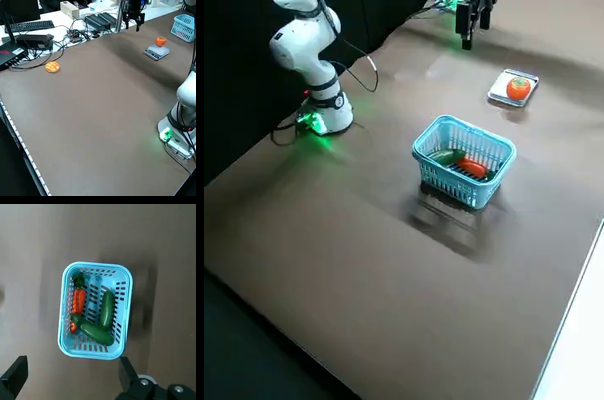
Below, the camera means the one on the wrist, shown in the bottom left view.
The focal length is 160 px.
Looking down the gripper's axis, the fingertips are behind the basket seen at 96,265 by 11.9in.
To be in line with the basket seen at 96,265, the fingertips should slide 1.7in to the right.
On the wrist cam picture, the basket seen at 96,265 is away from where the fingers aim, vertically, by 4.9in up.
